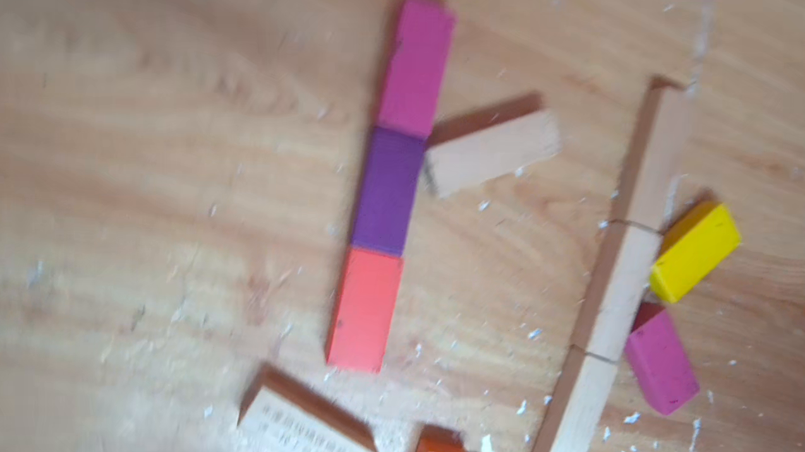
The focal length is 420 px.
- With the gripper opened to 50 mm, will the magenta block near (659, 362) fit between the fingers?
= yes
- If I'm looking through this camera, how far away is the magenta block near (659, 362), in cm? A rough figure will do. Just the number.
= 26
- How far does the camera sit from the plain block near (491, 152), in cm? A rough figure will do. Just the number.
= 23
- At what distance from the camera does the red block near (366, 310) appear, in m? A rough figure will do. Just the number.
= 0.22
